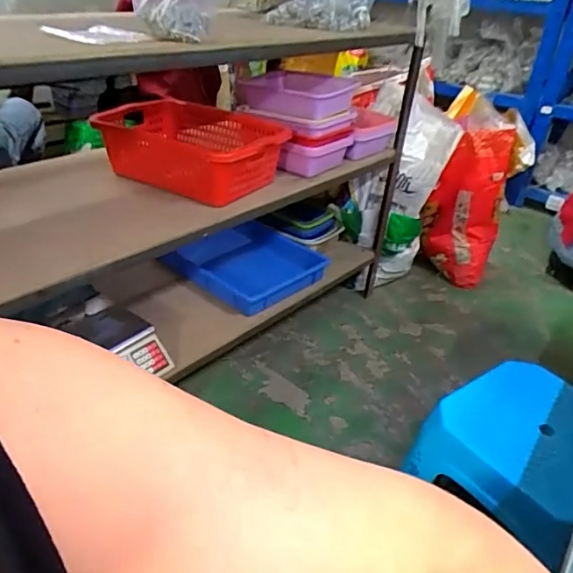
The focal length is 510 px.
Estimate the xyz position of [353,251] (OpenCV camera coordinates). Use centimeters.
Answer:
(25.0, -13.3, 189.2)

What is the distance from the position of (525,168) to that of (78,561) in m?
2.88

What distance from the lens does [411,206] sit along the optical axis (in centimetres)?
173.2

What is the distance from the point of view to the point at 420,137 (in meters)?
1.67

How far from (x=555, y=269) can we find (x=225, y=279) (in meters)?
1.47

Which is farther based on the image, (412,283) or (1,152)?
(412,283)

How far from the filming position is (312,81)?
4.629 feet

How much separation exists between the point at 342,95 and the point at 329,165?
0.20 meters

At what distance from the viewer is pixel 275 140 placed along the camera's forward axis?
1.21 m

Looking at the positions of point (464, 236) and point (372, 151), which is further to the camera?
point (464, 236)

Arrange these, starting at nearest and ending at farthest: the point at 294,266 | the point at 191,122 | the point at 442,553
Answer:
1. the point at 442,553
2. the point at 191,122
3. the point at 294,266

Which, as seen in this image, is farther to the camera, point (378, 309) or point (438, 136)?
point (378, 309)

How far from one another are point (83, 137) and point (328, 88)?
37.62 inches

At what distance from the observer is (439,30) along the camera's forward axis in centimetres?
138.4

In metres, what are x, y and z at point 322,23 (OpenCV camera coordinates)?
(0.088, -0.640, 1.232)

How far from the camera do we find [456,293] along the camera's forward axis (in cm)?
200.8

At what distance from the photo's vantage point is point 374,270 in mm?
1918

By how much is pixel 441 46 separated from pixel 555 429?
1.18 m

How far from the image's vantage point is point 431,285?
206.3 centimetres

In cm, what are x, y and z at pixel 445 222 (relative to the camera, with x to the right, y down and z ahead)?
(64.0, -25.6, 204.0)

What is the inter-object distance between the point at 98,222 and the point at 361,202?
91.6 centimetres

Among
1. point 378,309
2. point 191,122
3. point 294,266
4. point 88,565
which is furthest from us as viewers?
point 378,309

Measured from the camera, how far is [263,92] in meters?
1.35
